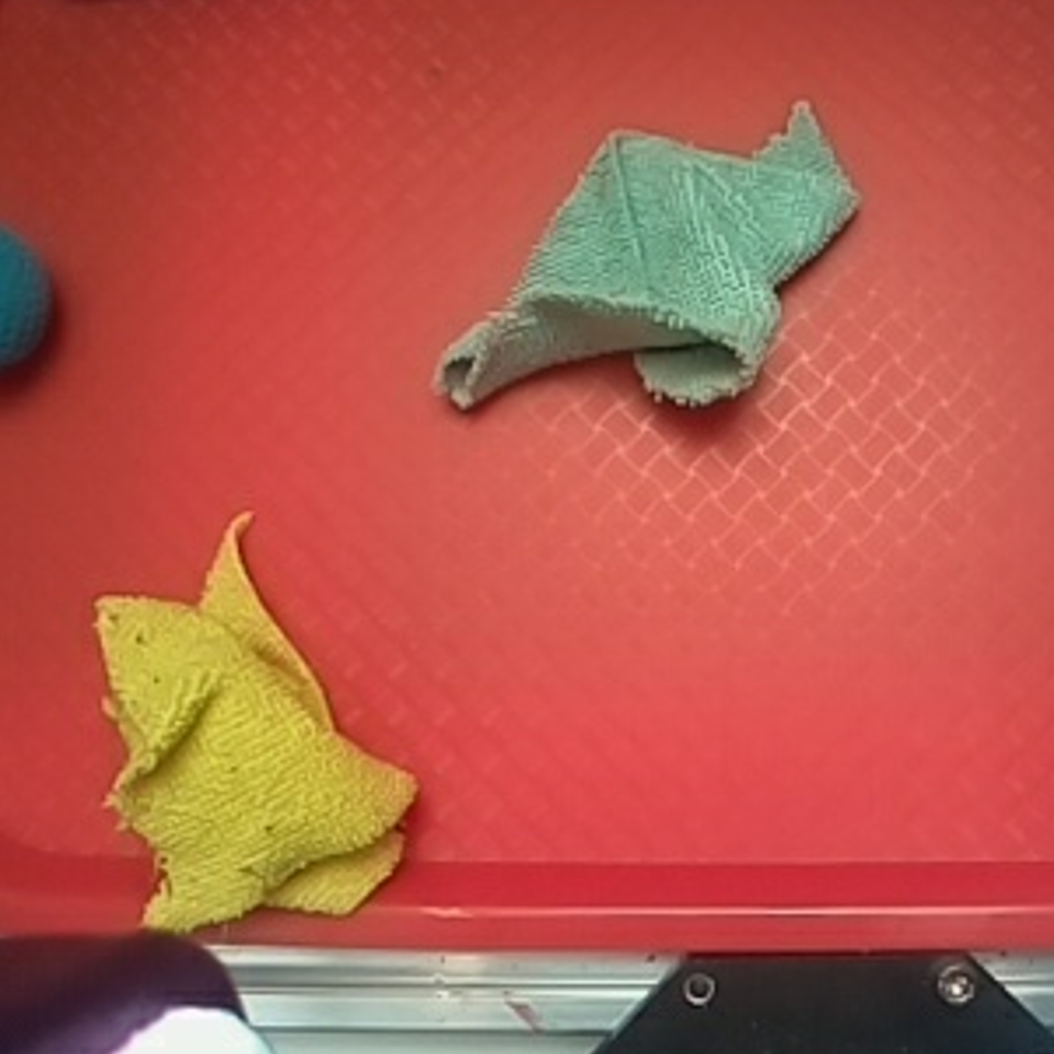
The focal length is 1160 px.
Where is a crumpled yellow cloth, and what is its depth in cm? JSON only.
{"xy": [236, 744], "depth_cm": 24.5}
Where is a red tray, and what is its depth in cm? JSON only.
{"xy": [1003, 744], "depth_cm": 28.9}
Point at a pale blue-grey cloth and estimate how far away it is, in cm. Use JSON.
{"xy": [653, 278], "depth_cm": 27.6}
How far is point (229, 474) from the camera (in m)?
0.302
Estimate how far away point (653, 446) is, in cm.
29.8
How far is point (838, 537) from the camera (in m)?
0.295
